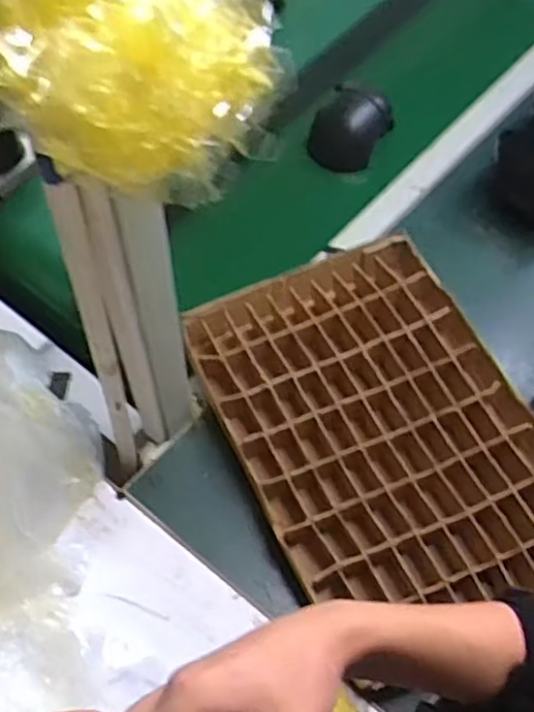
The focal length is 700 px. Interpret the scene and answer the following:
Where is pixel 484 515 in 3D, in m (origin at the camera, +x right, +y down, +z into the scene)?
(0.227, 0.170, 0.732)

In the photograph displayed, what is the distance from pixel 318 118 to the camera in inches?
42.14

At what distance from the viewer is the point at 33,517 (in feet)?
2.273

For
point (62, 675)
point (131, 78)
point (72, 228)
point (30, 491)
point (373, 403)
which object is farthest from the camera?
point (373, 403)

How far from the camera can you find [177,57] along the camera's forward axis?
0.329 metres

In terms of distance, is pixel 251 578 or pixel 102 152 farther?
pixel 251 578

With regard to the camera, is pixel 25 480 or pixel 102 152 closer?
pixel 102 152

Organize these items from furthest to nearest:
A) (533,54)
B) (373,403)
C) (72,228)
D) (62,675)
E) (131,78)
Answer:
(533,54) > (373,403) > (62,675) > (72,228) > (131,78)

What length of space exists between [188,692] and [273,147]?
920 millimetres

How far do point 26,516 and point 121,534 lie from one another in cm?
10.4

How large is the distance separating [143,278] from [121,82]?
0.272 metres

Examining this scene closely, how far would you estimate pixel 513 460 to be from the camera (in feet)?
2.458

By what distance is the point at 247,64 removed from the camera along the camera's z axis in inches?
15.06

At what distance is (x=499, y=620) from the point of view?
0.378m

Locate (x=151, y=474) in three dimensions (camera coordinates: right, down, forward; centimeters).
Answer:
(-13.5, 14.1, 80.5)

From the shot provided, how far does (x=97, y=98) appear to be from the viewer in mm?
323

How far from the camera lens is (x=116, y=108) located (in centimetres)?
32.6

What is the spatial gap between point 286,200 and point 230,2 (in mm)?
729

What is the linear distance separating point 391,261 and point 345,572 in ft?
1.327

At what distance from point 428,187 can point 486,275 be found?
13.9cm

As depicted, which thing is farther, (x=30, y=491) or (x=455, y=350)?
(x=455, y=350)

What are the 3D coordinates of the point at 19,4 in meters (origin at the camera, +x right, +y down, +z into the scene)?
(-0.118, -0.160, 0.368)

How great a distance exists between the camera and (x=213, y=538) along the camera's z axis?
2.570 ft
